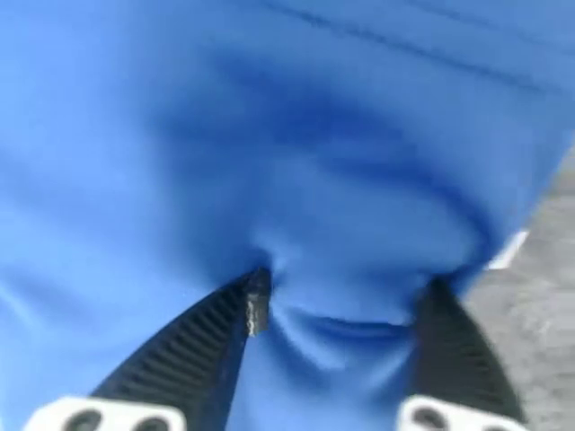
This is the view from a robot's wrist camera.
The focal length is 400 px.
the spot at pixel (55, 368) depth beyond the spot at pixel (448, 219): 0.036 m
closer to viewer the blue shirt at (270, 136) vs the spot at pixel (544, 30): The spot at pixel (544, 30)
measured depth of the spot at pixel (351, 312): 0.119 m
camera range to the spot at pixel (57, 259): 0.127 m
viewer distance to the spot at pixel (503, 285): 0.109 m
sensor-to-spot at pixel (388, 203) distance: 0.108 m
